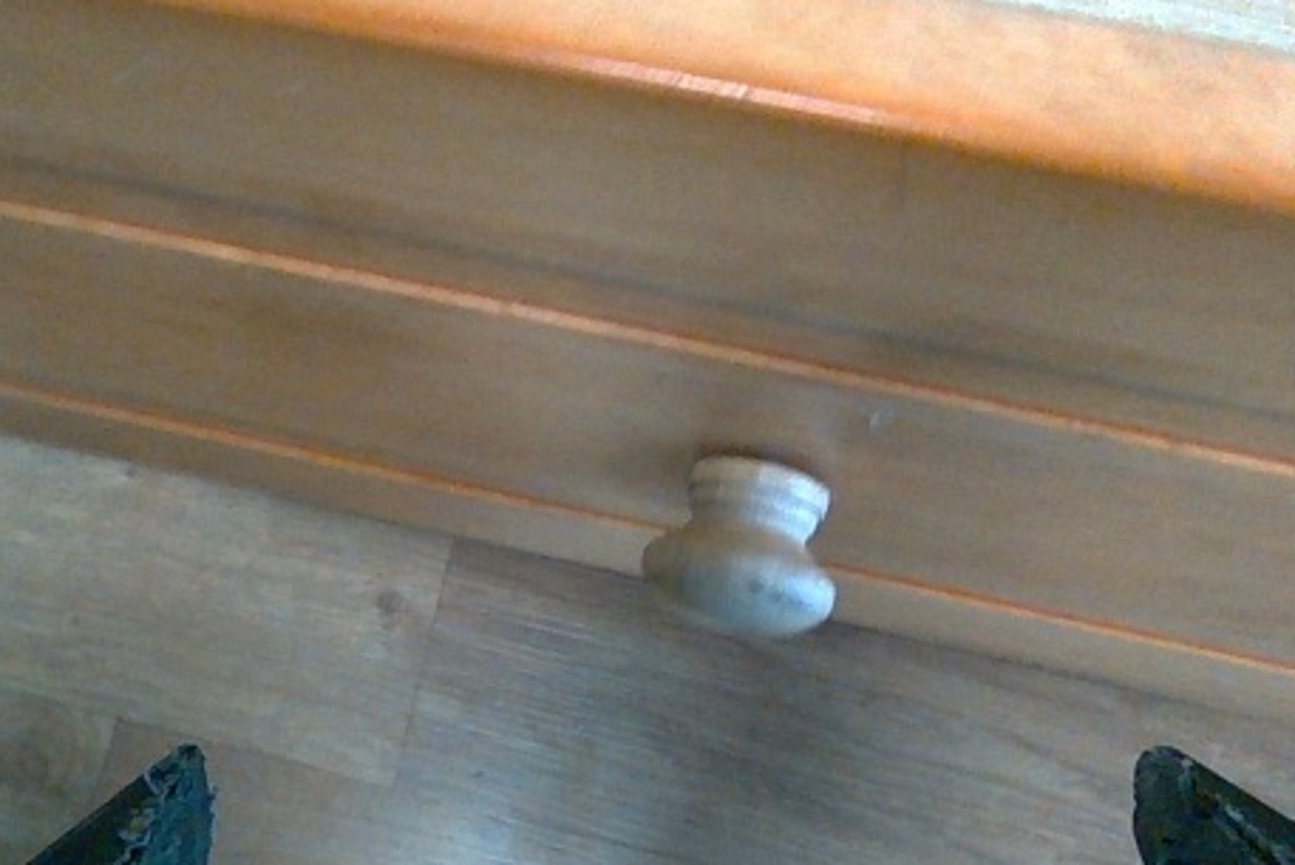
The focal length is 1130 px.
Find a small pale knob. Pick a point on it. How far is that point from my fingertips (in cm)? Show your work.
Where the fingertips would meet: pixel (649, 778), depth ≈ 10.0 cm
Small pale knob: pixel (738, 568), depth ≈ 13.8 cm
Forward = object depth − fingertip depth = 13.8 − 10.0 = 3.8 cm
Right of the fingertips ≈ 1.4 cm
Down from the fingertips ≈ -1.7 cm
Distance = √(forward² + right² + down²) = √(3.8² + 1.4² + (-1.7)²) = 4.4 cm
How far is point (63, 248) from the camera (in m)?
0.133
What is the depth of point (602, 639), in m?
0.474
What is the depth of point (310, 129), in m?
0.098
